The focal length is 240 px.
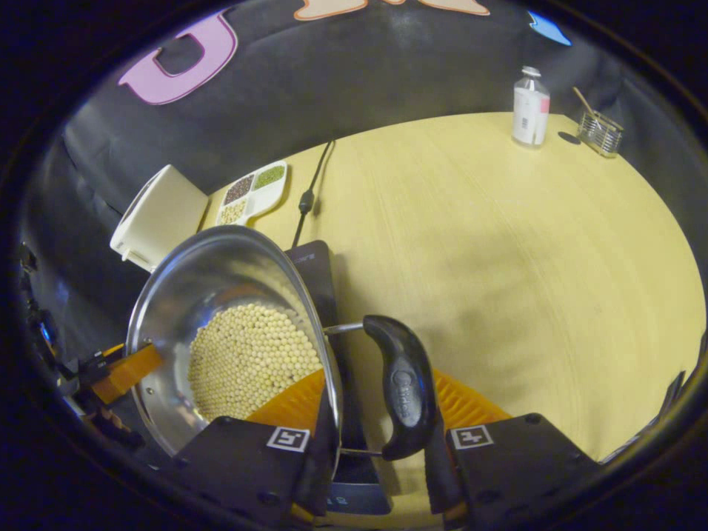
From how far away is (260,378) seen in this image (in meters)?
0.175

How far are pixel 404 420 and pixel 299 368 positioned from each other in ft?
0.372

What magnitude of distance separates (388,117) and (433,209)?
29.5cm

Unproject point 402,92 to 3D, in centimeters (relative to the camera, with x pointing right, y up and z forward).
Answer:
(8.2, 38.4, 33.8)

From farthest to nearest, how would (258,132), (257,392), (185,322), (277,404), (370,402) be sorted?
(258,132) → (185,322) → (370,402) → (257,392) → (277,404)

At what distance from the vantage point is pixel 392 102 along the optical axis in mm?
363

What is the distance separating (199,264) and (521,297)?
0.328 metres

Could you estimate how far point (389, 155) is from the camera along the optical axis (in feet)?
1.199

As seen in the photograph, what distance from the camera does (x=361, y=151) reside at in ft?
1.296

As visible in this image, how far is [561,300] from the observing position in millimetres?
175

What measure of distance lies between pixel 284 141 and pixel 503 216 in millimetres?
439

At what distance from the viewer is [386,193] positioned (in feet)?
1.049

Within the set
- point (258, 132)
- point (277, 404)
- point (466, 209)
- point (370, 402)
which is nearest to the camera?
point (277, 404)

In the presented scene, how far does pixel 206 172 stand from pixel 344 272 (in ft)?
1.434

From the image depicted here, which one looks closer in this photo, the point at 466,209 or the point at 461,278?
the point at 461,278

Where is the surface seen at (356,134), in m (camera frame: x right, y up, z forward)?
(-0.001, 0.316, 0.436)

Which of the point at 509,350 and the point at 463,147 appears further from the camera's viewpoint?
the point at 463,147

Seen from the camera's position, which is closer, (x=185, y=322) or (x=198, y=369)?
(x=198, y=369)

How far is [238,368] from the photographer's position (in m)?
0.187

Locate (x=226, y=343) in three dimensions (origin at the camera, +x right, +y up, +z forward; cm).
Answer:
(-13.2, -8.8, 20.7)

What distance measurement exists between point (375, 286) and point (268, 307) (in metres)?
0.116

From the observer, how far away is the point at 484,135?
33.0cm

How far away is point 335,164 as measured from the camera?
1.302 ft
